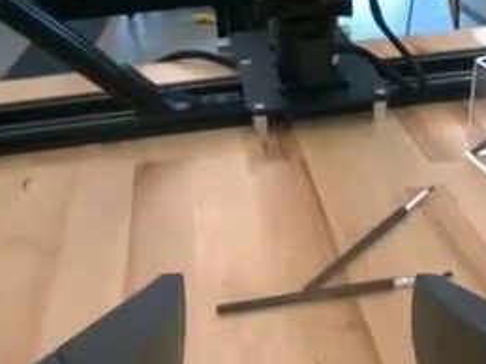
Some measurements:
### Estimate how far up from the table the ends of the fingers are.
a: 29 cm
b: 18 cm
b

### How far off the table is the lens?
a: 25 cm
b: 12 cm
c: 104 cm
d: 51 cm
a

